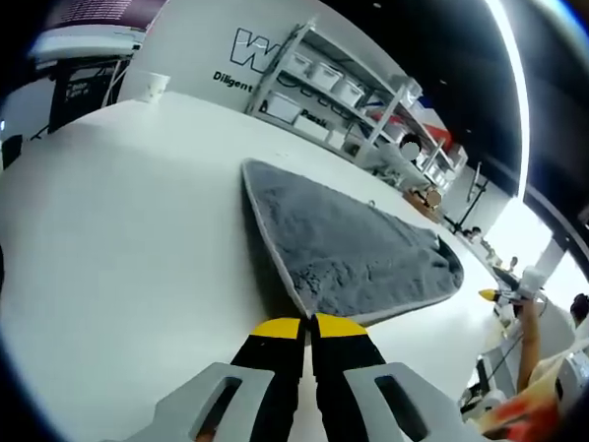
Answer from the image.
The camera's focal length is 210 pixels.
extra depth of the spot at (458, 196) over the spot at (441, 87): 225.4 centimetres.
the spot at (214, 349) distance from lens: 8.9 centimetres.
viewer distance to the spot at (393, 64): 240.4 centimetres.
